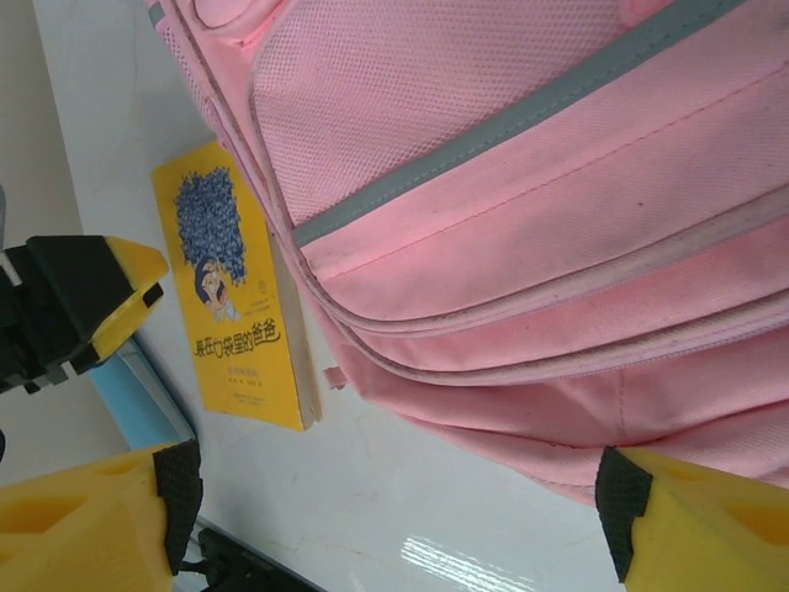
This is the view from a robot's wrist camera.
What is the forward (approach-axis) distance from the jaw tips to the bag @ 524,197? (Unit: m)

0.084 m.

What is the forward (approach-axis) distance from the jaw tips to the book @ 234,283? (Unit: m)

0.254 m.

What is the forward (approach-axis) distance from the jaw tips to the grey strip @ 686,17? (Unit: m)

0.068 m.

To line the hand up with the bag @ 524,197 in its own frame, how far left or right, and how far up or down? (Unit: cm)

4.0 cm to the right, 3.1 cm up.

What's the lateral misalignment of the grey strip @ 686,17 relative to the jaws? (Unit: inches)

2.8 in to the right.

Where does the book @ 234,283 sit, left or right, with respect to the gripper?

Left.

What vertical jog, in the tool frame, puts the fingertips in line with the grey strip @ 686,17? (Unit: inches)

3.2 in up.

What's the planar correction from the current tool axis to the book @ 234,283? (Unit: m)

0.120 m to the left, 0.080 m down.

